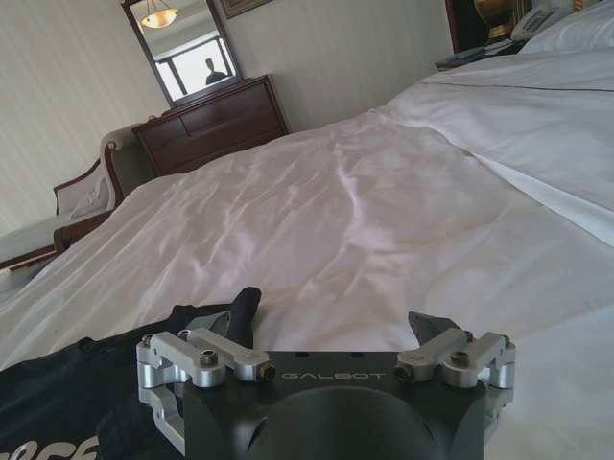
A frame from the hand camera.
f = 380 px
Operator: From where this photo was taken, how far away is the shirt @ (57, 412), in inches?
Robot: About 16.2 inches
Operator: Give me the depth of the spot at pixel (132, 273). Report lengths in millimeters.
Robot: About 728 millimeters
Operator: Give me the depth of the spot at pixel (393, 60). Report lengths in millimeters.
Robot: About 3211 millimeters
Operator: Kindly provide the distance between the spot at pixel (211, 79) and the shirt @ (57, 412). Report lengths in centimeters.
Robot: About 322.0 centimeters
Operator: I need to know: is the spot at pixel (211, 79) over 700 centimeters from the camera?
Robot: No
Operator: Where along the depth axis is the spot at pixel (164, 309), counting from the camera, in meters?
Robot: About 0.571 meters
